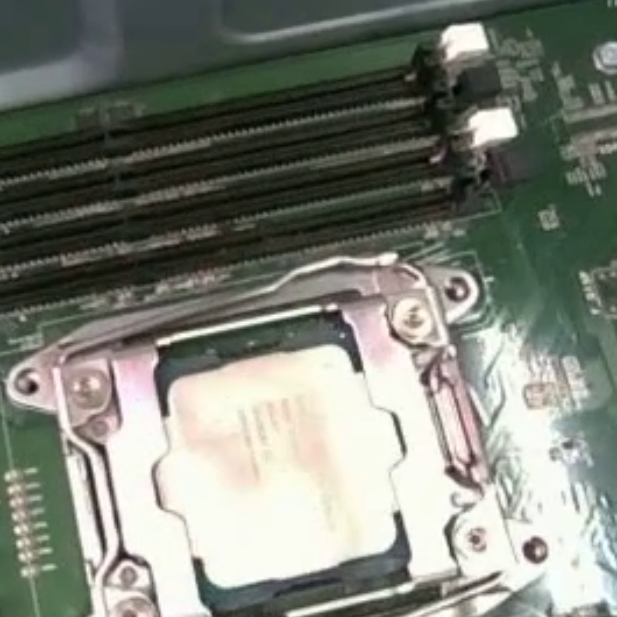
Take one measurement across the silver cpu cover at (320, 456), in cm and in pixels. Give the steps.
Actual span: about 8.2 cm
Edges: (79, 514), (476, 420)
Span in pixels = sqrt((476 - 79)^2 + (514 - 420)^2) = 408 px
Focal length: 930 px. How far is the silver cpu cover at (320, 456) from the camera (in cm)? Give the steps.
Depth = focal length * actual span / span in pixels = 930 * 8.2 / 408 = 18.7 cm
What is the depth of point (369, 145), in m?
0.207
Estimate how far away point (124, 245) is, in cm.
20.3
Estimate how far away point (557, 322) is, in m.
0.199
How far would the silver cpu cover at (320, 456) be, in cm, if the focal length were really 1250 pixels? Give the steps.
Depth = focal length * actual span / span in pixels = 1250 * 8.2 / 408 = 25.1 cm
